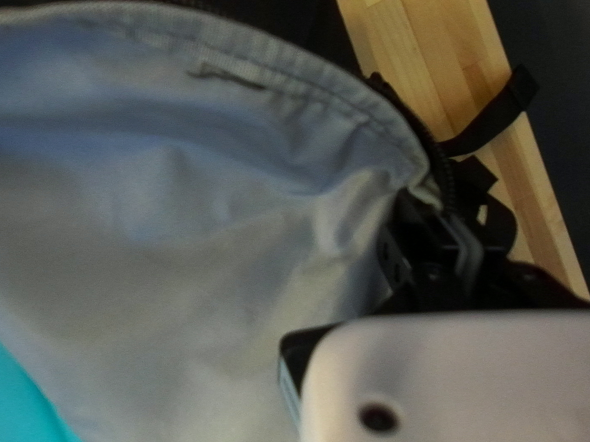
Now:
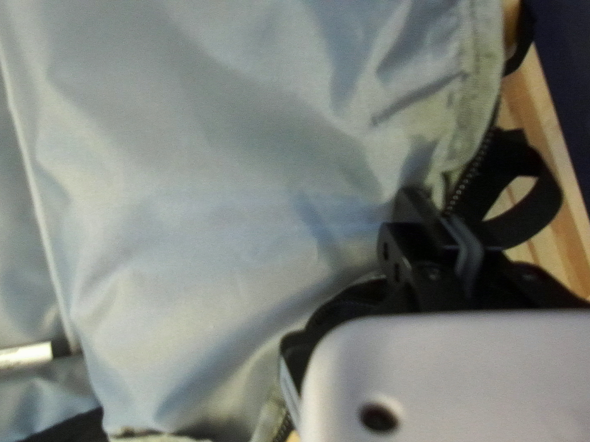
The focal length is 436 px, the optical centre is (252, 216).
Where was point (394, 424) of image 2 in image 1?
on the gripper
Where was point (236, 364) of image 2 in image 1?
out of view
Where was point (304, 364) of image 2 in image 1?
on the gripper
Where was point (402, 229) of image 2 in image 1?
on the gripper
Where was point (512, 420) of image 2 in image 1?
on the gripper
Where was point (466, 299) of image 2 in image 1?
on the gripper
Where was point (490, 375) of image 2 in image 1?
on the gripper
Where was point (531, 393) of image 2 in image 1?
on the gripper
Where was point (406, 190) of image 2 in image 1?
moved
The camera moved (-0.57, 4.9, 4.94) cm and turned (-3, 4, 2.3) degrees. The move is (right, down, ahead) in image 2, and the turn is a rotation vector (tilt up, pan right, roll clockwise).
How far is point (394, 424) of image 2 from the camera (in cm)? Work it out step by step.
Same point in image 1: it moves with the camera, so can't triangulate
Depth ~ 6.8 cm
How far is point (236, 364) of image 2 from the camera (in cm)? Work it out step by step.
Same point in image 1: out of view, so can't triangulate
Depth ~ 18.1 cm
